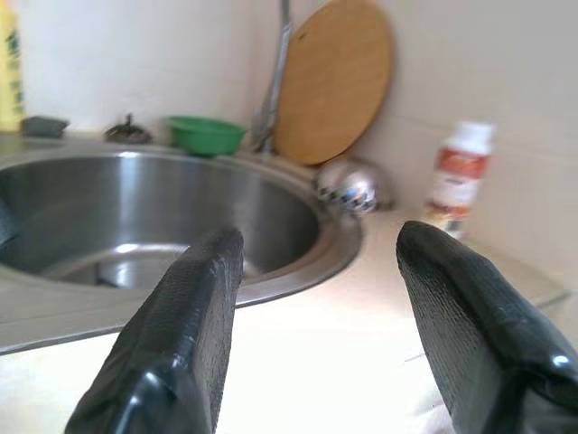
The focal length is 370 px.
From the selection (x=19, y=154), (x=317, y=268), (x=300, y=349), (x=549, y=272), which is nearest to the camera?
(x=300, y=349)

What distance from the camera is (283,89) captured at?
694 millimetres

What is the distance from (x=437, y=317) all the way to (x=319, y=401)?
148mm

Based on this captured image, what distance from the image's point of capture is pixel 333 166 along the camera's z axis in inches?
19.91

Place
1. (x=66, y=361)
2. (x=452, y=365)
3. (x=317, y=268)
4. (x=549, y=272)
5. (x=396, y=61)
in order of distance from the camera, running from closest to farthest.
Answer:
(x=452, y=365)
(x=66, y=361)
(x=317, y=268)
(x=549, y=272)
(x=396, y=61)

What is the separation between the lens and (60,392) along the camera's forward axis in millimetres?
156

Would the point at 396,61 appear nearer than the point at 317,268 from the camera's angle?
No

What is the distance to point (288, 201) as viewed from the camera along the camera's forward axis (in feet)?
1.675

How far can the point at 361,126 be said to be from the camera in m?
0.552

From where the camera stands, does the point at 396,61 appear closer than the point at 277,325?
No

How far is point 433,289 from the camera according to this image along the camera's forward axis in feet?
0.257

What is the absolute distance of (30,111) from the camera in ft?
1.752

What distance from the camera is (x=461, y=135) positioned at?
14.85 inches

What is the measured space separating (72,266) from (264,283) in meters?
0.357

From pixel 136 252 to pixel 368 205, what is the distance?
34.9 cm

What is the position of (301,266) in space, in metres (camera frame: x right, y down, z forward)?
(0.009, 0.046, 0.313)

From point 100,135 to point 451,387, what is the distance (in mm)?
629

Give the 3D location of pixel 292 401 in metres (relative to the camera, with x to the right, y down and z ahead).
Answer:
(0.001, 0.097, 0.187)

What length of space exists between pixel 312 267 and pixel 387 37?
397mm

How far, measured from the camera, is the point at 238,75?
70.4cm

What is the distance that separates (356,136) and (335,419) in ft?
1.384

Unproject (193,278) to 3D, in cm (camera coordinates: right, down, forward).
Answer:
(-1.8, 1.2, 6.9)

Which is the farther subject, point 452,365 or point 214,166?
point 214,166
